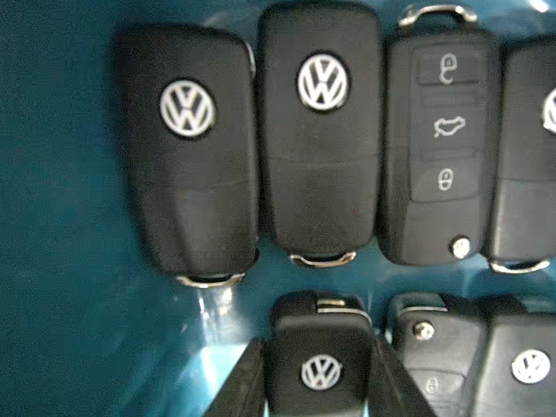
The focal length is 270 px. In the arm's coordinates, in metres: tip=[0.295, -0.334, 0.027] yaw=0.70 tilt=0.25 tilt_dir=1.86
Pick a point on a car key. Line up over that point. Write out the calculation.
Car key: at (321, 405)
Going straight down, the gripper lands at: (312, 352)
Offset right in the image ≈ 0.002 m
Offset up in the image ≈ -0.008 m
Image right, in the arm's axes = (cos(yaw), sin(yaw)) = (cos(0.70), sin(0.70)) = (0.765, 0.644)
Image up, in the arm's axes = (-sin(yaw), cos(yaw)) = (-0.644, 0.765)
Move = offset right × image right + offset up × image up = 0.002 × (0.765, 0.644) + (-0.008) × (-0.644, 0.765) = (0.007, -0.005) m
New position = tip + move = (0.295, -0.334) + (0.007, -0.005) = (0.302, -0.339) m
Length of the move = √(0.007² + (-0.005)²) = 0.009 m
Lined up before moving (within 0.02 m)? 0.009 < 0.02, so yes
